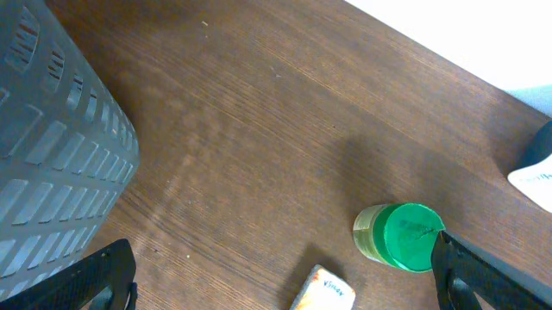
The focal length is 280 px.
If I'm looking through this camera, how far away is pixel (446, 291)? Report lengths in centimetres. 8.1 centimetres.
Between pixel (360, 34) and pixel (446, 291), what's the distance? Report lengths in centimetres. 41.1 centimetres.
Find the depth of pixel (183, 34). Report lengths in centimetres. 38.7 centimetres.
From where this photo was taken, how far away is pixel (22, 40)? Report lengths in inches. 4.9 inches.
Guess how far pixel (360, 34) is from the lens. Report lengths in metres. 0.419 metres.
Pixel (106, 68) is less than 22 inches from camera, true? Yes.
